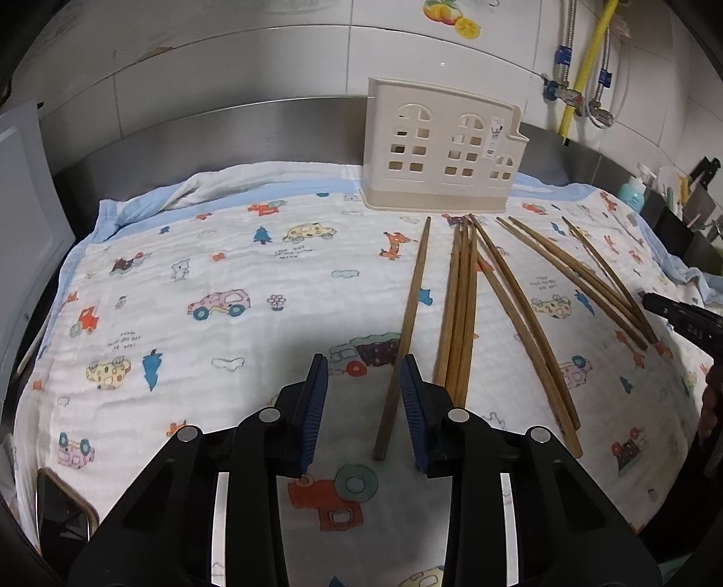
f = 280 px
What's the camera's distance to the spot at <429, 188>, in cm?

About 28.6 cm

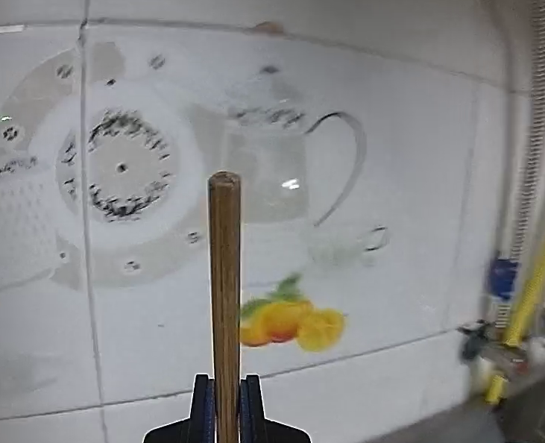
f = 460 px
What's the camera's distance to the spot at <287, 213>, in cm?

About 32.1 cm

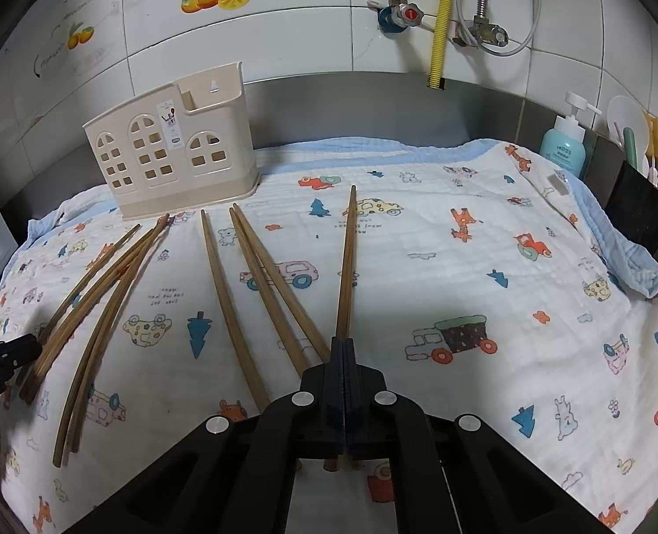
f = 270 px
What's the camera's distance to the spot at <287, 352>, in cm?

About 14.6 cm

